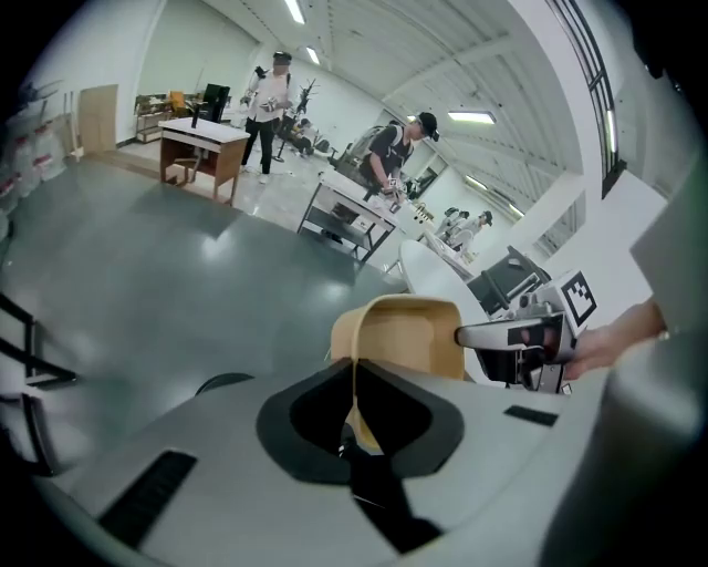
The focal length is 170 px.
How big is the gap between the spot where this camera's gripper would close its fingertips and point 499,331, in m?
0.149

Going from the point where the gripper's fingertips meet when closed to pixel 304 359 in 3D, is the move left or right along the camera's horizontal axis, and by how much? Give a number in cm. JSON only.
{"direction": "left", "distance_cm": 25.4}

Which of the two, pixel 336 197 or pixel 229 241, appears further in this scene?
pixel 336 197

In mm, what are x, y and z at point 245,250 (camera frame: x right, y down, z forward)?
(-674, -182, 898)

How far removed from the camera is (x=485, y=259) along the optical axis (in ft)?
5.607

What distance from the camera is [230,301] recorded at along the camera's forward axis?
27.17 inches

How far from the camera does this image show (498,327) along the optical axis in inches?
5.63

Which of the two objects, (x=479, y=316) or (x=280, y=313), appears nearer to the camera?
(x=479, y=316)

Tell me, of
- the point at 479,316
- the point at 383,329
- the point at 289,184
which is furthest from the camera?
the point at 289,184

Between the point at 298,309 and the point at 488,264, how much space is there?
6.772 feet

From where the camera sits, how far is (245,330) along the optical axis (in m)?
0.659

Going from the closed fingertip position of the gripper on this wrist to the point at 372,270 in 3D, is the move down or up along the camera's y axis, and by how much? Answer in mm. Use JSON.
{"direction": "up", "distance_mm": 147}

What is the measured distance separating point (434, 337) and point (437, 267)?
0.395 metres

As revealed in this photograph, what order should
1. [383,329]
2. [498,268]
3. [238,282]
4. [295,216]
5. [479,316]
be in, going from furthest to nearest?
[295,216], [498,268], [238,282], [479,316], [383,329]

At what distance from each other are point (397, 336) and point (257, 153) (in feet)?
13.473

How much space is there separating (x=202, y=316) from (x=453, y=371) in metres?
0.890

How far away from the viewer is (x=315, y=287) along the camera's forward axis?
1054mm

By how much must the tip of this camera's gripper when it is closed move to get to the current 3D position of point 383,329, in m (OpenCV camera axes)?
(0.021, -0.001, 0.062)

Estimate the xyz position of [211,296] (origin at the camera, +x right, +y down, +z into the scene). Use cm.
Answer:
(-68.5, 7.4, 64.6)

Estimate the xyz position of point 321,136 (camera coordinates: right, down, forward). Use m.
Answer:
(-1.167, -4.896, 4.556)

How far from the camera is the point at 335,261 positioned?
1.321 metres

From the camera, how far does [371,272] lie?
1.516 meters

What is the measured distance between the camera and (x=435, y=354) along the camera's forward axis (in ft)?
0.631

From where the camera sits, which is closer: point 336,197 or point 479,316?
point 479,316

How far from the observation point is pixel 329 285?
1.133 m

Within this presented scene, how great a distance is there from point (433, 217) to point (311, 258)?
6.716 metres

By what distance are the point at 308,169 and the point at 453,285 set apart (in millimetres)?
4193
